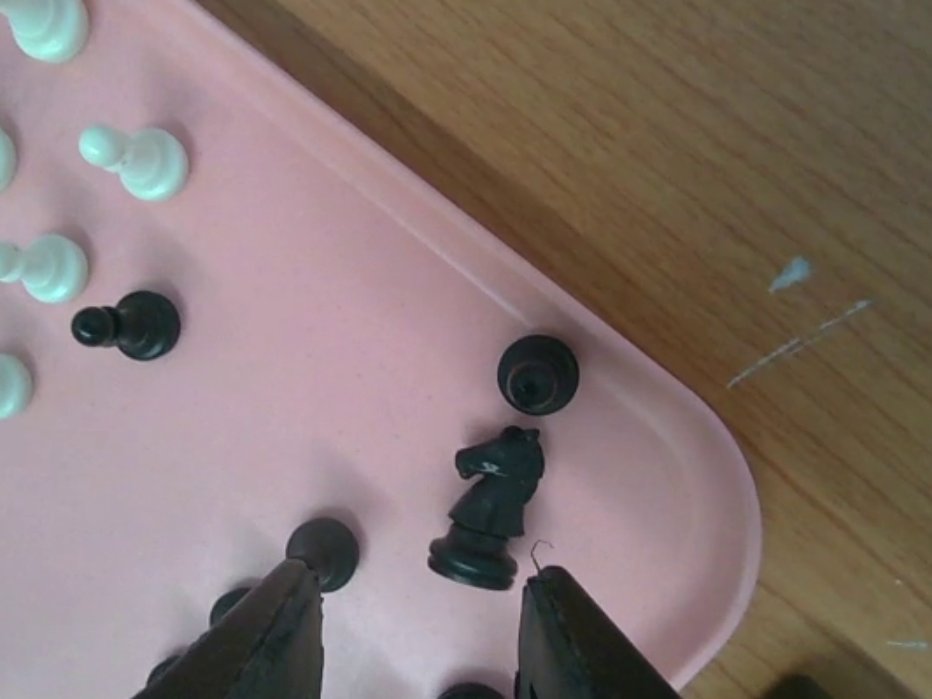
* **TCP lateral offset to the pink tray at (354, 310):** left 1.6 cm
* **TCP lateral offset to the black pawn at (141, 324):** left 6.2 cm
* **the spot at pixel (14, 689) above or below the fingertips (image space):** below
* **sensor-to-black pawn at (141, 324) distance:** 14.8 cm
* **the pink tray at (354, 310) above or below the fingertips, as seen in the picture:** above
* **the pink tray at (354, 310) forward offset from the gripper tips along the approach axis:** 6.3 cm
